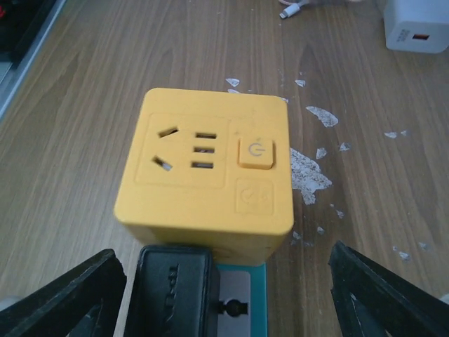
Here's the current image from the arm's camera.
Turn the photo upside down with a half-turn. Is the yellow plug at pixel column 206, row 180 then to the right or left of the white adapter at pixel column 417, row 24? right
If a horizontal line swept down the image from its top edge, which would it touch first, the yellow plug at pixel column 206, row 180 or the white adapter at pixel column 417, row 24? the white adapter
Seen from the camera, does reaching the white adapter at pixel column 417, row 24 from its right put the hand between the yellow plug at pixel column 206, row 180 and the white adapter at pixel column 417, row 24? no
